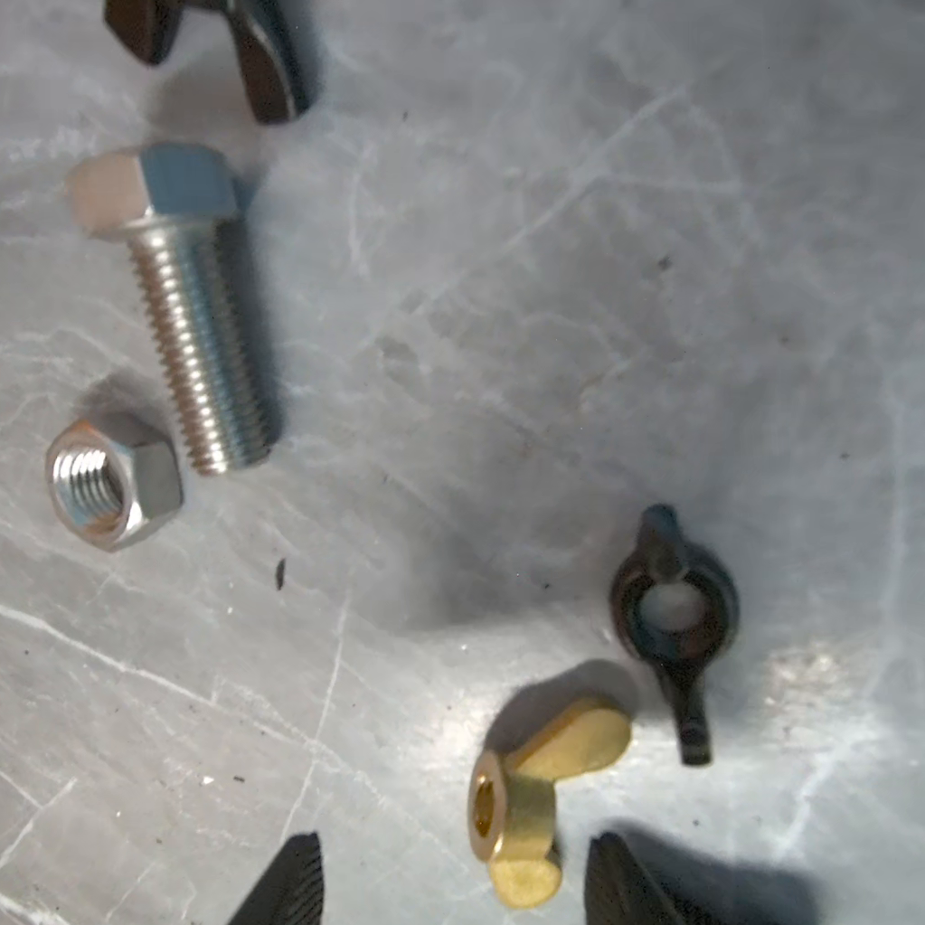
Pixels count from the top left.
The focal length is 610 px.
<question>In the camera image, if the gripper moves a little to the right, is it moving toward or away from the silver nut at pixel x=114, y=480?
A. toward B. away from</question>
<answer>B</answer>
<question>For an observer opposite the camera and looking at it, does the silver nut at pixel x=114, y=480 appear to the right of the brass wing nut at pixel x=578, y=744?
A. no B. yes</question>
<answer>B</answer>
